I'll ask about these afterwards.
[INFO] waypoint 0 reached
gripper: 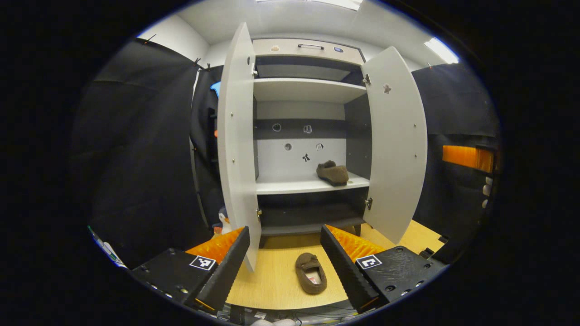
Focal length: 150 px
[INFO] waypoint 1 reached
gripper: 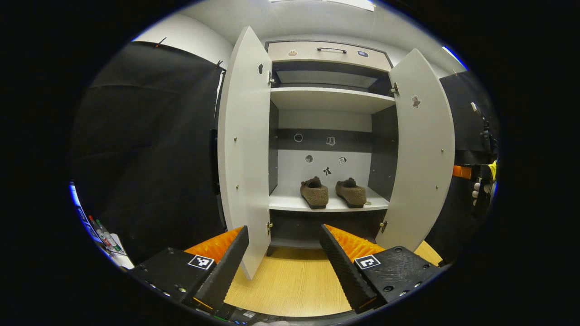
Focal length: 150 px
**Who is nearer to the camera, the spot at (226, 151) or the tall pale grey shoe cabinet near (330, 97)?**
The spot at (226, 151).

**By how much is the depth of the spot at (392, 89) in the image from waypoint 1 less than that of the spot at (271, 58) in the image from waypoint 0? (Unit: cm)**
8.7 centimetres.

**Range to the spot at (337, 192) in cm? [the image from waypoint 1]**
About 60.0 centimetres.

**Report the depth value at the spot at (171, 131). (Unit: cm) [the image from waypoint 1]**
About 64.0 centimetres.

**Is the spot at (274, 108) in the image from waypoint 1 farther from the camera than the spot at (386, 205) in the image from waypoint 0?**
Yes.

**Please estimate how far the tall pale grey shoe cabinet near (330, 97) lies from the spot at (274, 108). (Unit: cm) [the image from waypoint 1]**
About 25.6 centimetres.

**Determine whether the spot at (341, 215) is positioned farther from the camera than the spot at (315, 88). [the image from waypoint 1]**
Yes.

